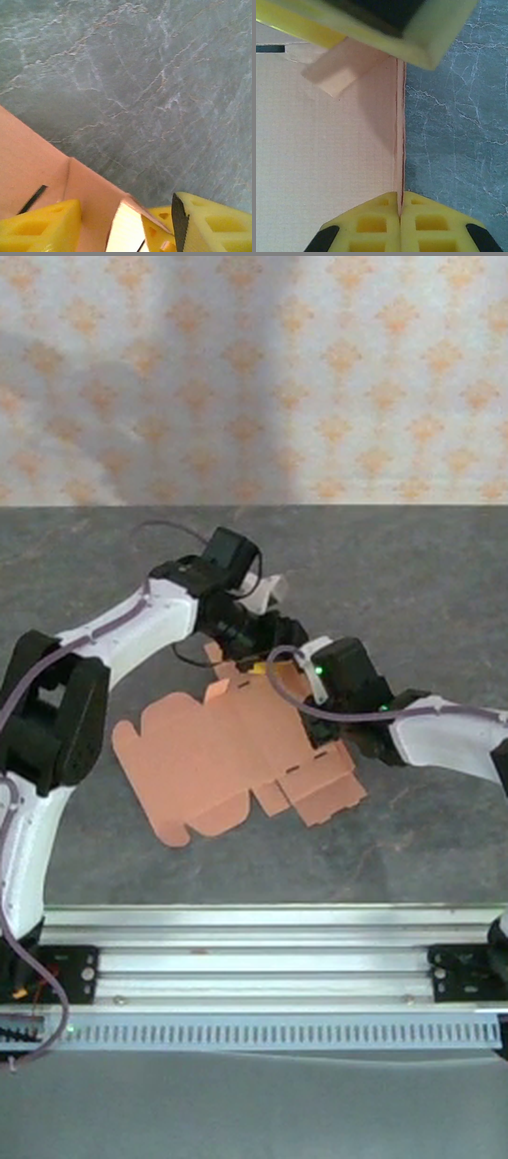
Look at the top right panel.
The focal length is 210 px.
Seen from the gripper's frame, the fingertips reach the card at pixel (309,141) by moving 6 centimetres to the left, 1 centimetre up and 4 centimetres forward.
